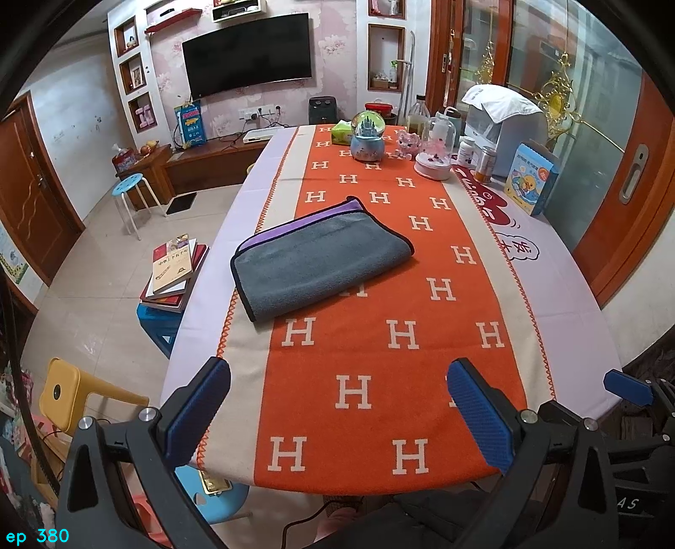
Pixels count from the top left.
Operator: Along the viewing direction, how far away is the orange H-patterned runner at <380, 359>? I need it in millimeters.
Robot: 341mm.
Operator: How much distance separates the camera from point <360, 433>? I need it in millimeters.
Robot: 280mm.
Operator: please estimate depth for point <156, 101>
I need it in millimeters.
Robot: 1526mm.
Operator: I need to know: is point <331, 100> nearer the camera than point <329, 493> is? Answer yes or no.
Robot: No.
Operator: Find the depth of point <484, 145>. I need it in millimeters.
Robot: 641mm.
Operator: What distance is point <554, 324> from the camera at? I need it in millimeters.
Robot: 354mm.
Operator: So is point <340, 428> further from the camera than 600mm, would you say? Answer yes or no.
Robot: No.
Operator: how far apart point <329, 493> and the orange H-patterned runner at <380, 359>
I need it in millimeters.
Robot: 192mm.
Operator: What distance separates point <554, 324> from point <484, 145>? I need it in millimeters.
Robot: 597mm.
